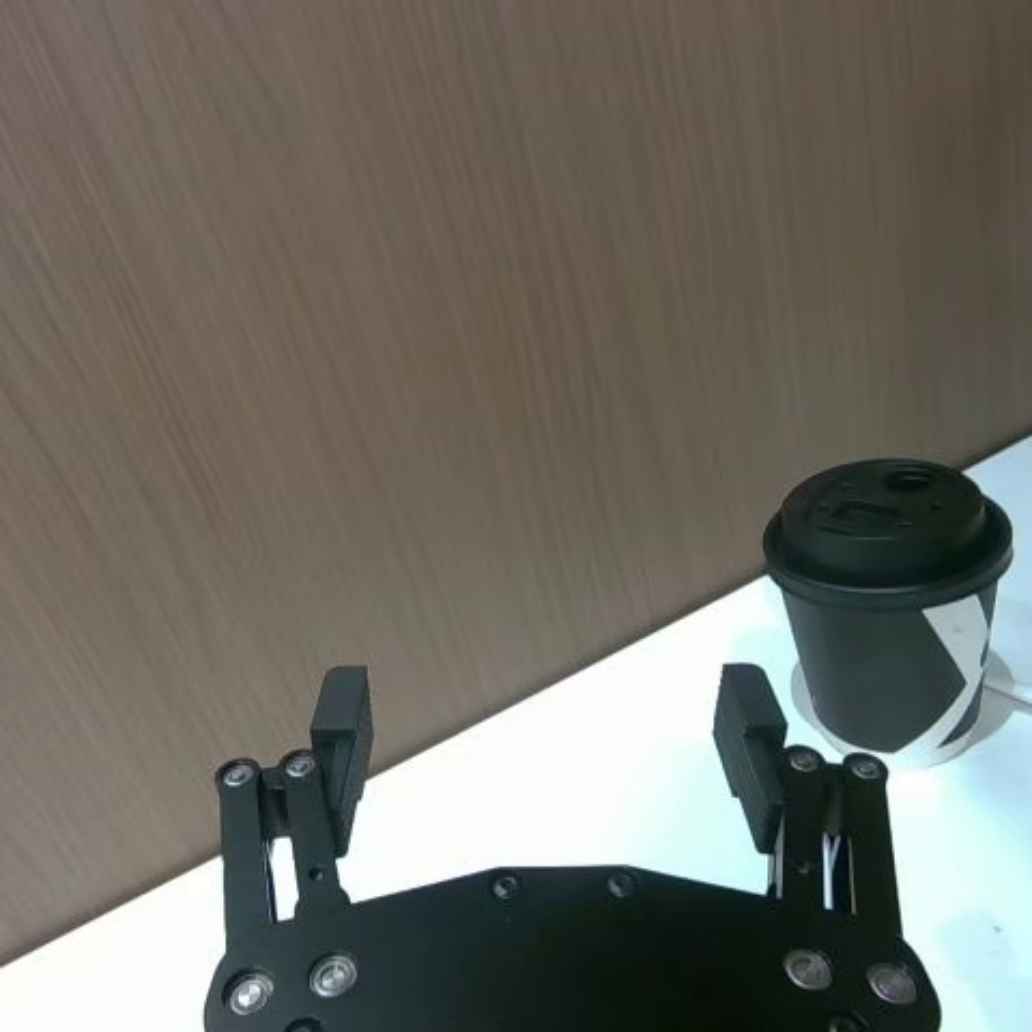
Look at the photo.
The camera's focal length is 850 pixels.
Give the true size of the small black paper cup at column 889, row 611 along its longest axis. Report lengths in millimeters. -> Roughly 117 mm
How far does the camera sit from the small black paper cup at column 889, row 611? Report lengths in millimeters. -> Roughly 294 mm
